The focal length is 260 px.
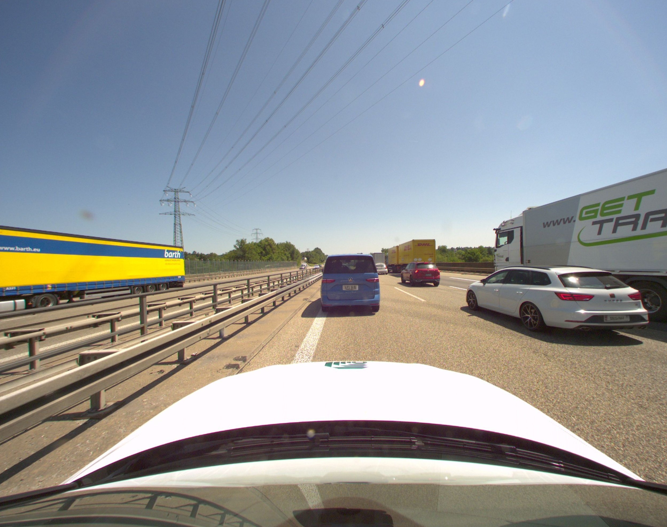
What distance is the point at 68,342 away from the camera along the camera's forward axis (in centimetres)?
623

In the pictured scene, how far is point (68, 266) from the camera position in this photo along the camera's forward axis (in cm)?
1488

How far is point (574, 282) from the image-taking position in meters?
4.87

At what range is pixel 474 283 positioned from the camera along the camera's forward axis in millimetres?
8321

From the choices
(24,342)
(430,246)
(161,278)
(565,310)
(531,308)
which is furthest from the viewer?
(430,246)

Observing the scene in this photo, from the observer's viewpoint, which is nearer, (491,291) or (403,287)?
(491,291)

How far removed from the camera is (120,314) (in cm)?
549

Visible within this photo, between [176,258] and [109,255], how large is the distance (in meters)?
6.83

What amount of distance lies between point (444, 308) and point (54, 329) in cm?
921

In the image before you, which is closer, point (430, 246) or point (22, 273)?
point (22, 273)

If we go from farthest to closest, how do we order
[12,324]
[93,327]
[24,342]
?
[12,324]
[93,327]
[24,342]

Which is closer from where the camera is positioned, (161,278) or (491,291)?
(491,291)

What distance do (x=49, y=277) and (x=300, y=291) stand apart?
42.2ft

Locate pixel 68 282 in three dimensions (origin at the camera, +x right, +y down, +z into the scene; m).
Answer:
(-14.60, 1.07, 14.89)

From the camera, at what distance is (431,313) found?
25.0ft

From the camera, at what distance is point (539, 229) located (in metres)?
9.62

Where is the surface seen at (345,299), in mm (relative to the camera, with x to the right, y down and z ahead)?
(382, 1068, 7817)

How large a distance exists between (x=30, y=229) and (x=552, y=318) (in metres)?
21.1

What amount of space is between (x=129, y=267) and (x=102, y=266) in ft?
6.60

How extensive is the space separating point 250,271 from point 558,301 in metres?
67.4

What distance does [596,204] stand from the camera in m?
7.48

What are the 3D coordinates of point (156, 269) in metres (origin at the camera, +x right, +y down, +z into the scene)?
(-14.36, 0.50, 21.64)

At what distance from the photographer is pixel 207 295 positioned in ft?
29.0
